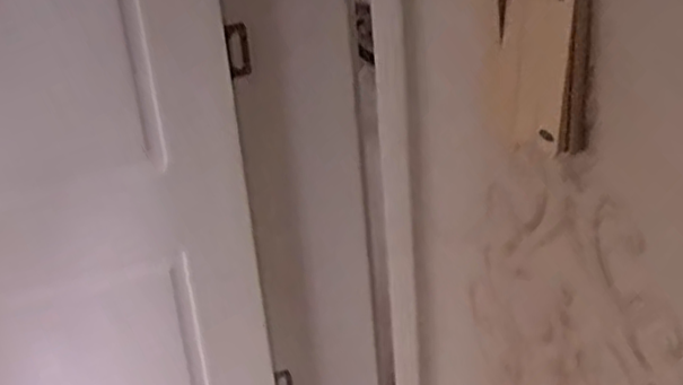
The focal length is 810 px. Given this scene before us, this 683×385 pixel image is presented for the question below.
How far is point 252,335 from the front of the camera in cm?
179.4

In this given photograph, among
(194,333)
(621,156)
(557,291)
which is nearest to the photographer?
(621,156)

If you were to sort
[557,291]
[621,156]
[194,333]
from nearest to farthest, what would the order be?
1. [621,156]
2. [557,291]
3. [194,333]

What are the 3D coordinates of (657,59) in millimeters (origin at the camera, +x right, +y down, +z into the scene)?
(151, -64, 396)

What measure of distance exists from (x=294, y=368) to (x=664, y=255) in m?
1.50

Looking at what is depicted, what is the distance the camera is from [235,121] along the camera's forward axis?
150.0 cm

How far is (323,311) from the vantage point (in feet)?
5.91

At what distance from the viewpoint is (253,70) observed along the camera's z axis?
1415mm

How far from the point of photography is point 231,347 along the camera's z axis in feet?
5.84

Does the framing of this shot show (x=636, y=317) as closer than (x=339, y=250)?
Yes

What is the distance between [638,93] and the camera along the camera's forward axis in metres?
0.40

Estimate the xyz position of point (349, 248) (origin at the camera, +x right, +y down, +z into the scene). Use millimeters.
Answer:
(16, 120, 1743)

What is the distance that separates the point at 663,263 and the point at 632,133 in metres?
0.07

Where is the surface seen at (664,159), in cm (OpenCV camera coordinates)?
(15.5, -1.6, 40.0)

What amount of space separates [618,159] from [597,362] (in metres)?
0.13

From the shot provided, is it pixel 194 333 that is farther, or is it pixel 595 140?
pixel 194 333

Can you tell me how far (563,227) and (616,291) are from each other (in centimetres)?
5.2

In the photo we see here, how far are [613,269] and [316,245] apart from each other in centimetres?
131.5

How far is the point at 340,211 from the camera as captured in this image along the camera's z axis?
1.70 meters

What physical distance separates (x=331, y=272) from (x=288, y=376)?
0.888ft

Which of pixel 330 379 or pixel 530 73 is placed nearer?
pixel 530 73

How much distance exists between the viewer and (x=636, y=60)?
401 mm

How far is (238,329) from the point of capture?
1.77 metres
